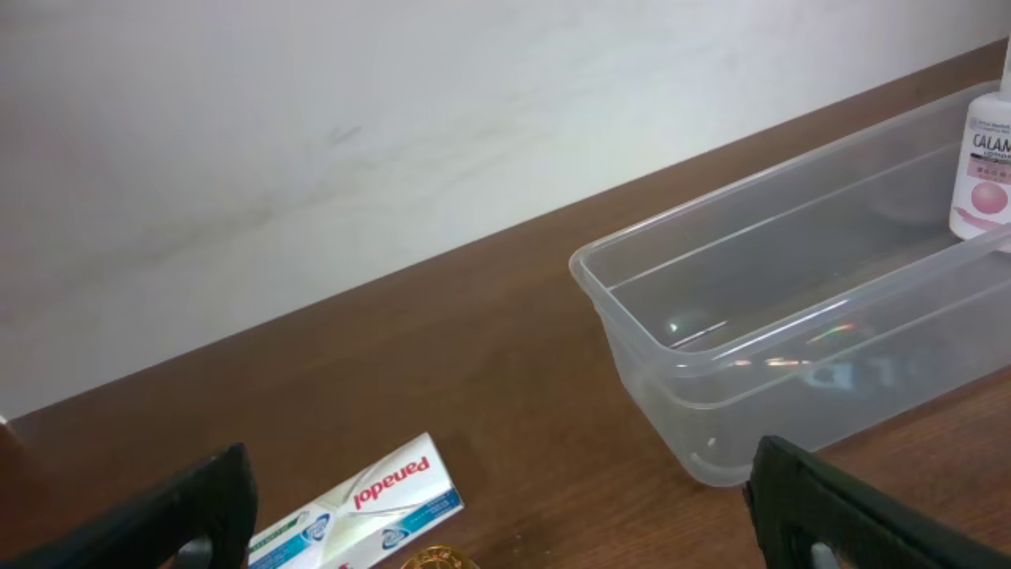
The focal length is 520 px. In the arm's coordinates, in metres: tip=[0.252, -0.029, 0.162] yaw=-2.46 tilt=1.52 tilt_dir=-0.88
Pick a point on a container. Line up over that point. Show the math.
Container: pixel (749, 267)
Spot straight below the gripper: below the picture
Gap right in the picture ≈ 0.129 m
Gap up in the picture ≈ 0.227 m
Picture right, in the arm's axes = (cos(yaw), sin(yaw)) = (cos(-2.46), sin(-2.46)) = (-0.777, -0.630)
Picture up, in the arm's axes = (-sin(yaw), cos(yaw)) = (0.630, -0.777)
Move = gap right × picture right + gap up × picture up = 0.129 × (-0.777, -0.630) + 0.227 × (0.630, -0.777) = (0.043, -0.258) m
Goal = tip + move = (0.252, -0.029) + (0.043, -0.258) = (0.295, -0.287) m
Distance to move = √(0.043² + (-0.258)²) = 0.262 m
Lined up already (within 0.02 m)? 0.262 ≥ 0.02, so no
